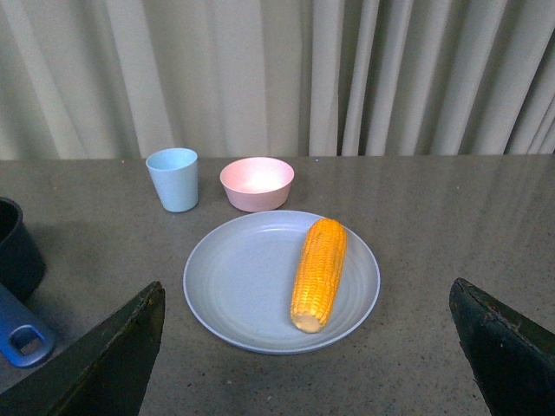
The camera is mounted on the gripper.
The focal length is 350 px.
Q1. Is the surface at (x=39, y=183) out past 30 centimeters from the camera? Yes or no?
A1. yes

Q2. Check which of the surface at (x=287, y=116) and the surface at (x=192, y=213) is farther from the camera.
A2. the surface at (x=287, y=116)

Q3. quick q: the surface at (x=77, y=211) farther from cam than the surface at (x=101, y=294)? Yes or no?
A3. yes

